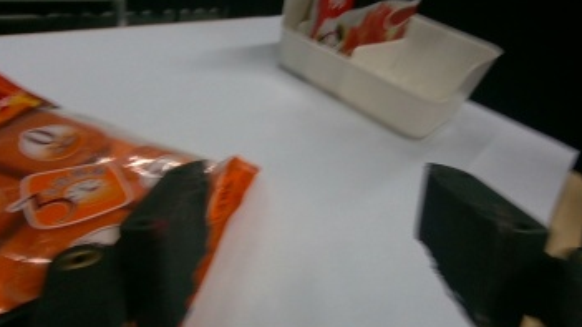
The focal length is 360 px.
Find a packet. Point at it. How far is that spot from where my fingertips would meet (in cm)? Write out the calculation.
Where the fingertips would meet: pixel (312, 200), depth ≈ 11.4 cm
Packet: pixel (365, 5), depth ≈ 40.3 cm
Forward = object depth - fingertip depth = 40.3 - 11.4 = 28.9 cm
Right of the fingertips ≈ 8.4 cm
Down from the fingertips ≈ -19.9 cm
Distance = sqrt(forward^2 + right^2 + down^2) = sqrt(28.9^2 + 8.4^2 + (-19.9)^2) = 36.1 cm
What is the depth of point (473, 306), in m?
0.08
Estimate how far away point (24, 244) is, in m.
0.17
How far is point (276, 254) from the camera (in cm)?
22.7
